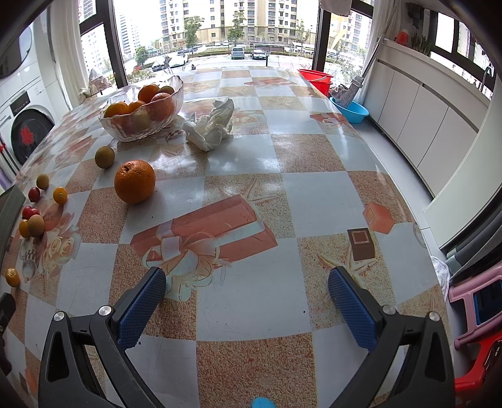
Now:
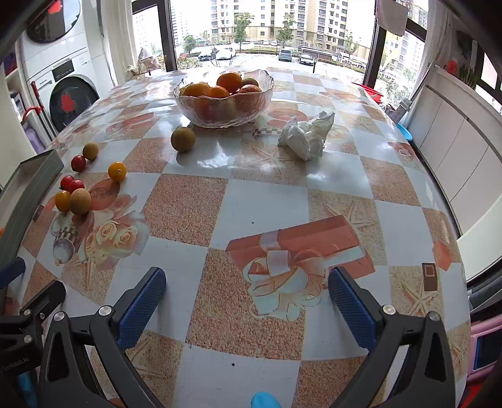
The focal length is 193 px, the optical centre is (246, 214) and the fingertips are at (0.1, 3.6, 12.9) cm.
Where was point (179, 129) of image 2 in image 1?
[100, 149]
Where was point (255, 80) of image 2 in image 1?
[170, 87]
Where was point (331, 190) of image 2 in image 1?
[230, 173]
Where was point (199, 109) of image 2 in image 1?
[116, 126]
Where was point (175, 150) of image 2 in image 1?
[100, 168]
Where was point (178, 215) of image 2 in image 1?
[100, 222]
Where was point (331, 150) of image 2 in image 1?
[238, 135]
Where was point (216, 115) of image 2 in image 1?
[131, 128]
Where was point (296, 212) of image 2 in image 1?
[192, 200]
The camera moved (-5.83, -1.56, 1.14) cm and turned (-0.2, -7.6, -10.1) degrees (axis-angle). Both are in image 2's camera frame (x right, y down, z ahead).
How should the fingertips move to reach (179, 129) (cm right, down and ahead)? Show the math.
In image 1: (100, 149)
Lens distortion: too large to triangulate
Depth by eye ≈ 17.0 cm
Right of the camera ≈ -6.5 cm
Down from the camera ≈ -8.4 cm
From the fingertips = (right, down, depth) - fingertips = (-6.5, -8.4, 17.0) - (0.1, 3.6, 12.9) = (-6.6, -12.0, 4.1) cm
Between the fingers? no
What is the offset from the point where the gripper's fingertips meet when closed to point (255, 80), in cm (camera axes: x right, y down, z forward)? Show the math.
In image 1: (170, 87)
Lens distortion: too large to triangulate
Depth by eye ≈ 21.6 cm
Right of the camera ≈ 1.2 cm
Down from the camera ≈ -18.1 cm
From the fingertips = (right, down, depth) - fingertips = (1.2, -18.1, 21.6) - (0.1, 3.6, 12.9) = (1.1, -21.7, 8.7) cm
Between the fingers? no
